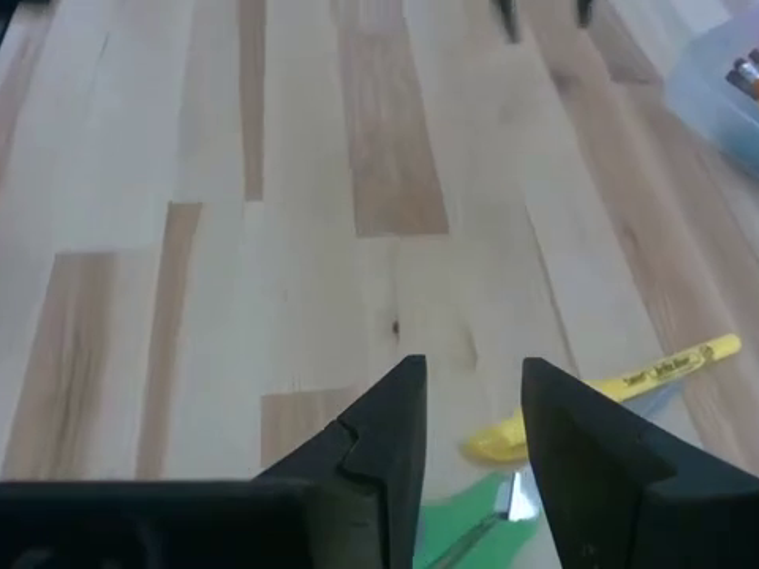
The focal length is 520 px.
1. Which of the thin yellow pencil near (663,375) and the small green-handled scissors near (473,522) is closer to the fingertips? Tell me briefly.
The small green-handled scissors are nearest.
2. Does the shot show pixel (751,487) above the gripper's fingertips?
No.
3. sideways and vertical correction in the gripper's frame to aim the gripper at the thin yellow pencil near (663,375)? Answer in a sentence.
The gripper should go 3.6 inches to the right and 2.3 inches down.
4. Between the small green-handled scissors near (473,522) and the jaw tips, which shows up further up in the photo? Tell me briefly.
In the photo, the jaw tips appear further up.
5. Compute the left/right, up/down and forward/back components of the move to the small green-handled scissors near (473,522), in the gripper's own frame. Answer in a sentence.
Go 0.2 inches to the right, 3.3 inches down and 1.7 inches forward.
